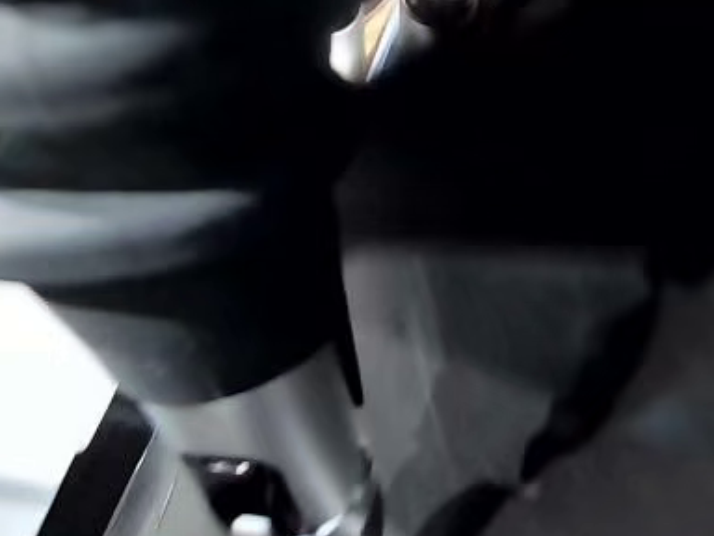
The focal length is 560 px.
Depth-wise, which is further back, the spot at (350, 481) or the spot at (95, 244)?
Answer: spot at (350, 481)
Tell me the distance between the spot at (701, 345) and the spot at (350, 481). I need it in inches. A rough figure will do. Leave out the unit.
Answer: 2
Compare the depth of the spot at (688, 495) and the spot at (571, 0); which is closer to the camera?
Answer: spot at (688, 495)
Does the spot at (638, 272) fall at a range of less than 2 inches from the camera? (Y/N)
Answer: N.
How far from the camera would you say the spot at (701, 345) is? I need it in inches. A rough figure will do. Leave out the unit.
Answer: 3
